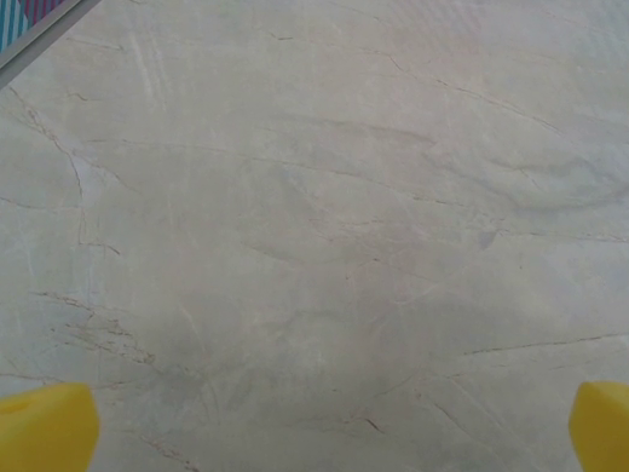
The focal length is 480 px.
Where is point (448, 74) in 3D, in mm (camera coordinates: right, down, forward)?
(75, -91, 262)

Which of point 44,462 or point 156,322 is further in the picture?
point 156,322

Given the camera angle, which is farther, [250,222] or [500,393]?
[250,222]

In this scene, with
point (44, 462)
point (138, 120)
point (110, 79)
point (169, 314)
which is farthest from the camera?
point (110, 79)

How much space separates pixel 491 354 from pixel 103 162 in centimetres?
18.3

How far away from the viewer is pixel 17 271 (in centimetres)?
18.2

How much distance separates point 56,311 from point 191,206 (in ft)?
0.211

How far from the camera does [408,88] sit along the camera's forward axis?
253 millimetres

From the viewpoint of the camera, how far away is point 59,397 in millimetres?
84

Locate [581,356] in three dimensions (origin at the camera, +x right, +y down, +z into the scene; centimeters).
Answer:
(9.1, 4.1, 15.9)

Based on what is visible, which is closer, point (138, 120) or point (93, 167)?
point (93, 167)

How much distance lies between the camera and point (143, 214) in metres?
0.199

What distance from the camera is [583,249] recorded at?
0.612 ft

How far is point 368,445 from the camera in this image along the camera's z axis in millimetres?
143

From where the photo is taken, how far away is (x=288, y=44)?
0.922 ft

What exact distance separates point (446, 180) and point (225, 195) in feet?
0.320

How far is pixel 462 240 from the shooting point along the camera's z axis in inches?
7.48

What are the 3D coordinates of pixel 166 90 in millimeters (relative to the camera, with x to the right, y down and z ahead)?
(-79, -78, 253)

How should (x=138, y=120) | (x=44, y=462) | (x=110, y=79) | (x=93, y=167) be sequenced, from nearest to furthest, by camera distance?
(x=44, y=462) → (x=93, y=167) → (x=138, y=120) → (x=110, y=79)

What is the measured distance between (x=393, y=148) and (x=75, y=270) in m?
0.145

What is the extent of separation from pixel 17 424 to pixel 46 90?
0.752 ft

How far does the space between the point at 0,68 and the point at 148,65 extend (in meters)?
0.111

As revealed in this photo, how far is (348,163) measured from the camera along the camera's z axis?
0.712ft
